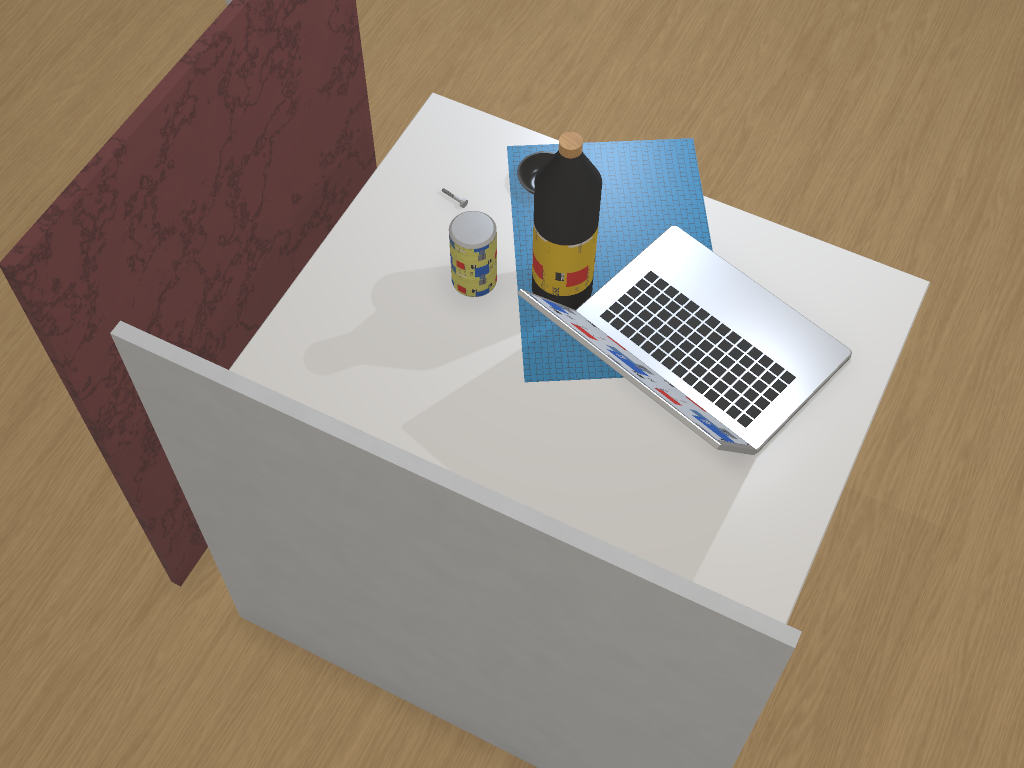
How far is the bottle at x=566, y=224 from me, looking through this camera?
1.71 meters.
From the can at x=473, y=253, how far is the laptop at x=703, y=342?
0.34 meters.
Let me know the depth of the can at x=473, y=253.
1.81 meters.
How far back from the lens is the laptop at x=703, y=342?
1.84 meters.
